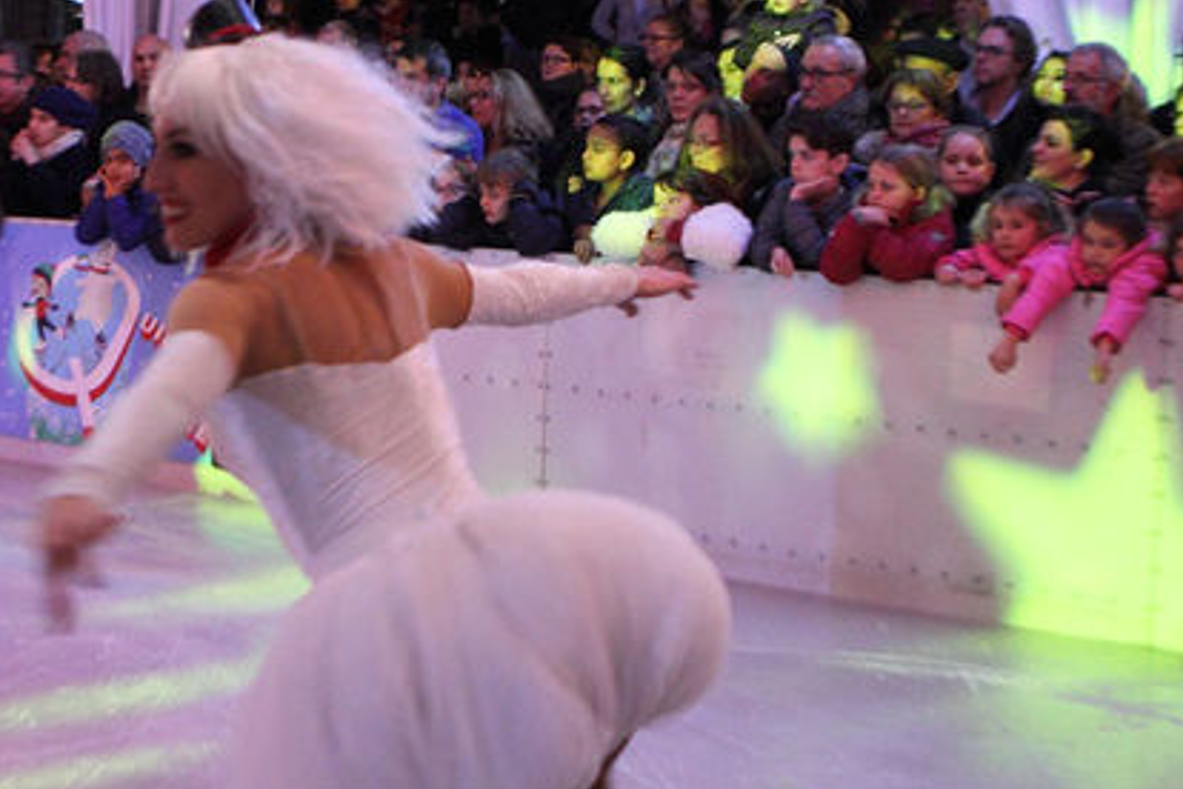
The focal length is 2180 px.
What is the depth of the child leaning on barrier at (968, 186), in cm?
677.0
